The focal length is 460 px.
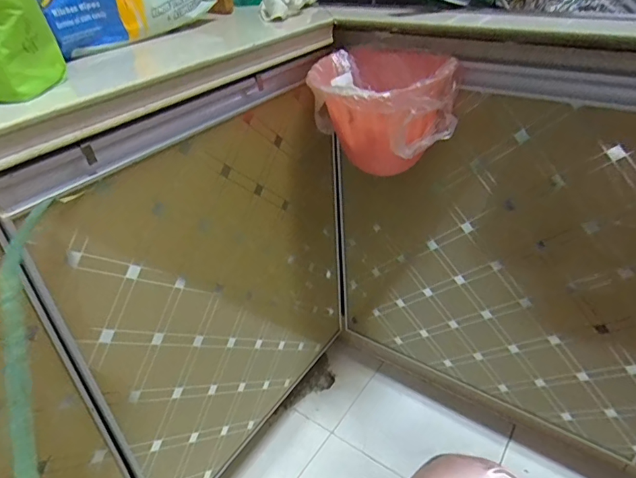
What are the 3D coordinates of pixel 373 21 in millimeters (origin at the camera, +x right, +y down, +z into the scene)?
(74, -293, 614)

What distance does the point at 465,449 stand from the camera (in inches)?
35.45

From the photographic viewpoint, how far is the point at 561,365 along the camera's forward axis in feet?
2.387

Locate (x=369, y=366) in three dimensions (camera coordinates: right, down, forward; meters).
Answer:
(0.121, 0.297, 1.067)

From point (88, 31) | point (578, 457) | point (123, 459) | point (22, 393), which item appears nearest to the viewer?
point (22, 393)

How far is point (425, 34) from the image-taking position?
0.603m

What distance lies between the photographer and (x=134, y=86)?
0.415m

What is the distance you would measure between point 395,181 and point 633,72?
37.3cm

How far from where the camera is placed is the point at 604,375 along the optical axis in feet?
2.256

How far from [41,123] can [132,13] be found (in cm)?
24.5

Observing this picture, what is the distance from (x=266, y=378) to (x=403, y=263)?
1.052 feet

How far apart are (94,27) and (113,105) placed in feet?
0.550

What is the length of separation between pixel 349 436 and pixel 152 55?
0.778 metres

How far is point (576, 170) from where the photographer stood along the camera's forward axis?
575mm

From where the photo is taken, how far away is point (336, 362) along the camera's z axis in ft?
3.551

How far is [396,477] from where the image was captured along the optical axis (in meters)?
0.855

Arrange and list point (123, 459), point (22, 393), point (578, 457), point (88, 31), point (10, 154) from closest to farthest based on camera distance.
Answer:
point (22, 393), point (10, 154), point (88, 31), point (123, 459), point (578, 457)

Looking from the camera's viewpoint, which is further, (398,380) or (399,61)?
(398,380)

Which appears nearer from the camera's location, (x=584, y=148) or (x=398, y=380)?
(x=584, y=148)

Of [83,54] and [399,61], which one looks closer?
[83,54]

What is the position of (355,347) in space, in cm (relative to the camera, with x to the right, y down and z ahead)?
(9.1, 26.4, 111.3)

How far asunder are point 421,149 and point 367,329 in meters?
0.501

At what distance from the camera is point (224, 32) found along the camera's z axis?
692mm
